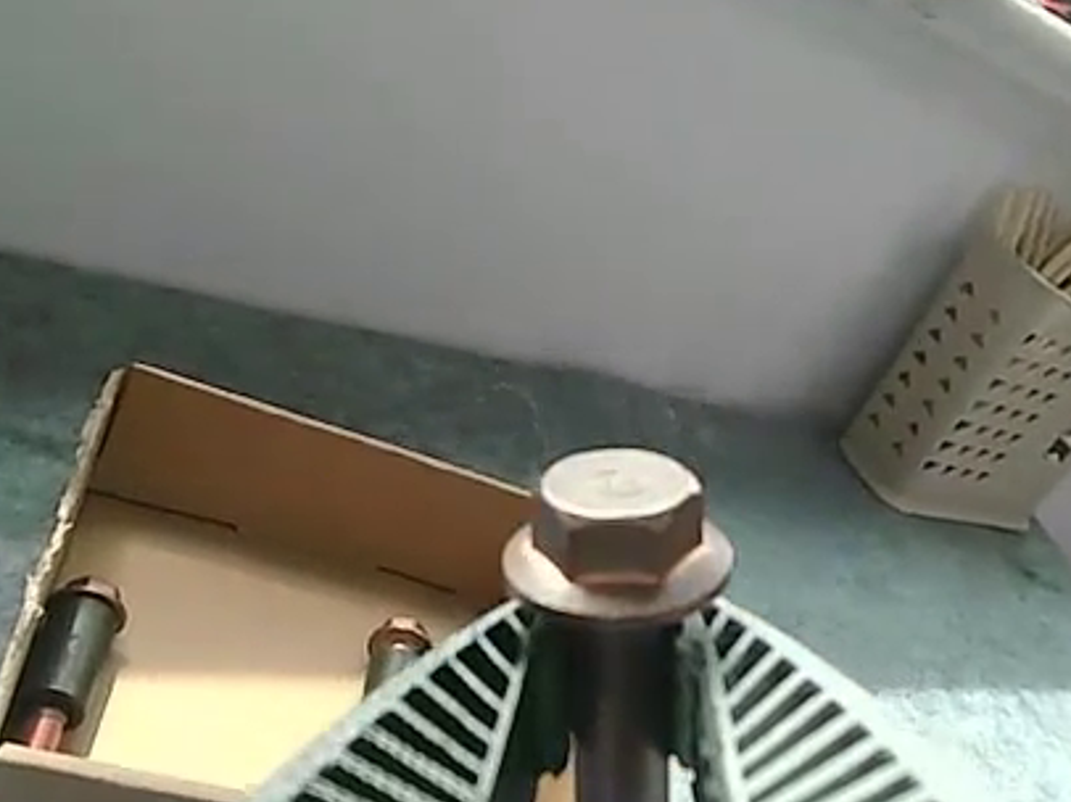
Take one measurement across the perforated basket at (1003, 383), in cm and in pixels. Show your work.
Physical size ≈ 15.4 cm
Edges: (925, 515), (1070, 301)
Size in pixels = sqrt((1070 - 925)^2 + (515 - 301)^2) = 258 px
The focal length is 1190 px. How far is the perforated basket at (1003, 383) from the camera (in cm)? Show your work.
Depth = focal length * physical size / size in pixels = 1190 * 15.4 / 258 = 71.0 cm
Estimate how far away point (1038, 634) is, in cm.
67.0
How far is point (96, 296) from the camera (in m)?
0.475
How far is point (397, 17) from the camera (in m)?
0.468
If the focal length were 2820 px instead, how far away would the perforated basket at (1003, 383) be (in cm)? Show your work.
Depth = focal length * physical size / size in pixels = 2820 * 15.4 / 258 = 168.3 cm
